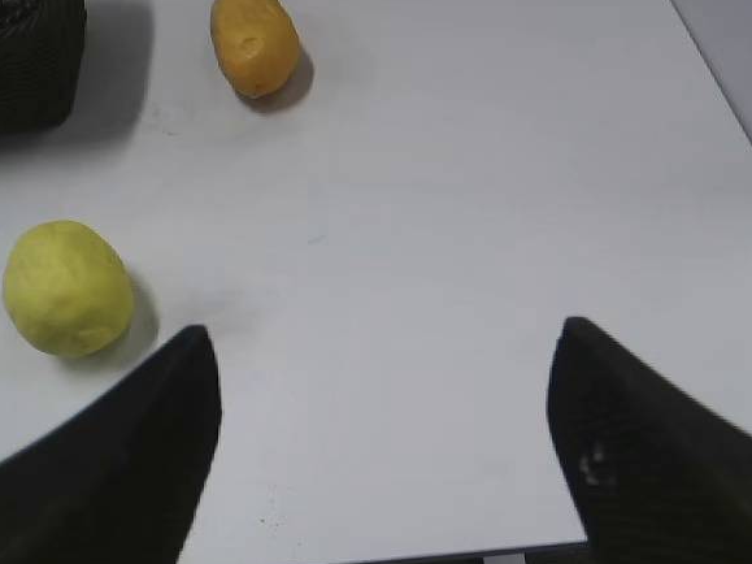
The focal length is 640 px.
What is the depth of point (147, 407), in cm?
8.8
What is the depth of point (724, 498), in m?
0.07
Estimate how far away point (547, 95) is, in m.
0.44
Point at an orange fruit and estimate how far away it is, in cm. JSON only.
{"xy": [255, 37], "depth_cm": 40.9}
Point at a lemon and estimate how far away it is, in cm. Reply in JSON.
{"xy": [66, 287], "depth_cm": 31.2}
